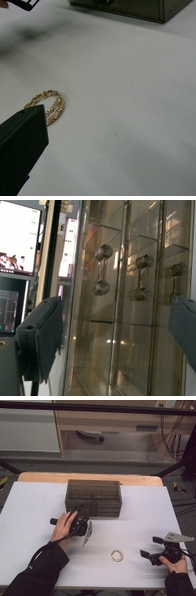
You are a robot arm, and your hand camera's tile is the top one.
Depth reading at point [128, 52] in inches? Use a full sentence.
The depth at point [128, 52] is 8.3 inches.
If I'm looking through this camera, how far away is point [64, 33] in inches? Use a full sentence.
Seen from the camera, point [64, 33] lies at a depth of 11.6 inches.
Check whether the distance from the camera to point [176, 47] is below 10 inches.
Yes
